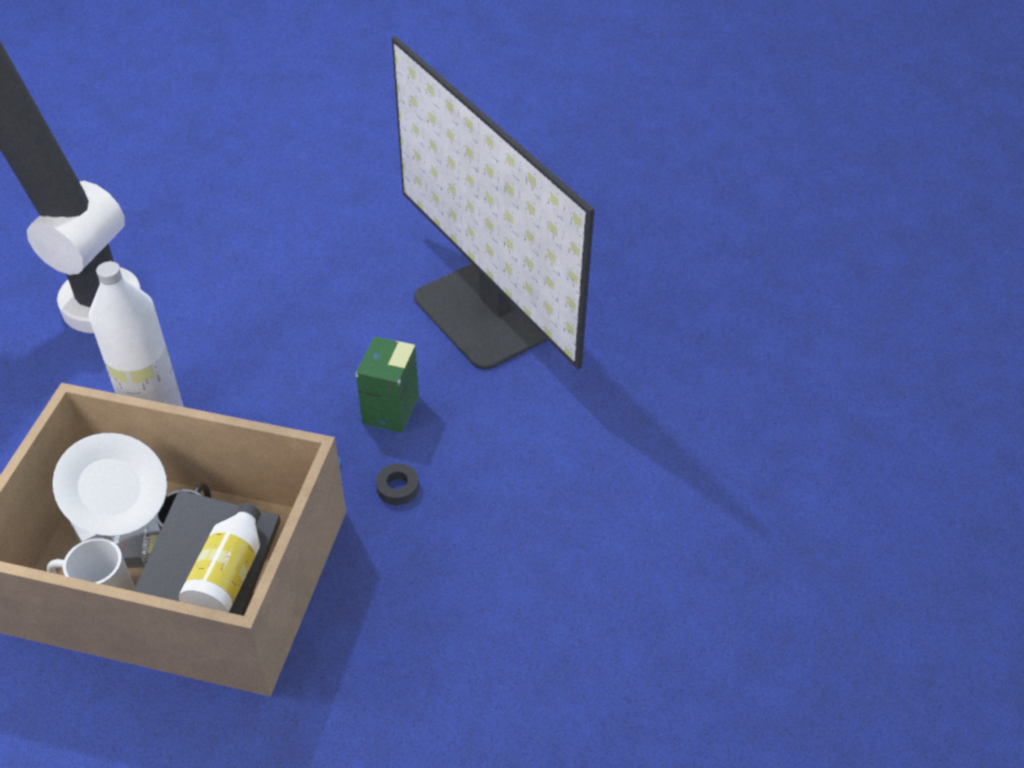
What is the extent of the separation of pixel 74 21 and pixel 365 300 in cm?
109.9

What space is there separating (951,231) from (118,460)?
58.21 inches

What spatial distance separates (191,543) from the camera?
1565mm

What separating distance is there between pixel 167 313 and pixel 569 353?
0.693m

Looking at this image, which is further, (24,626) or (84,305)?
(84,305)

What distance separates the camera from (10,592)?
4.946 feet

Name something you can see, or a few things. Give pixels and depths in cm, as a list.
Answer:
- bottle (224,561): 148.1 cm
- monitor (491,224): 184.6 cm

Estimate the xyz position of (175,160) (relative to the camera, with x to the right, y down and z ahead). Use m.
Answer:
(-0.637, -0.423, 2.282)

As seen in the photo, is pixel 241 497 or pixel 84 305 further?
pixel 84 305

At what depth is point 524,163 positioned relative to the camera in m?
1.676

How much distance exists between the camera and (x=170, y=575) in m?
1.538

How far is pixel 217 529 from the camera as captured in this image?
1517 mm

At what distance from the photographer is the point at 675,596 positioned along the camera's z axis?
165.6 centimetres

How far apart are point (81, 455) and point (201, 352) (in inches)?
14.82

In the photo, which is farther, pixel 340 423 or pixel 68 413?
pixel 340 423

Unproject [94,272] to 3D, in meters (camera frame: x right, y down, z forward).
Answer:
(-0.664, -0.177, 1.917)

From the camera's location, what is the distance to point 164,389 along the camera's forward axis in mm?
1772

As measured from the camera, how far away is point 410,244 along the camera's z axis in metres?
2.131
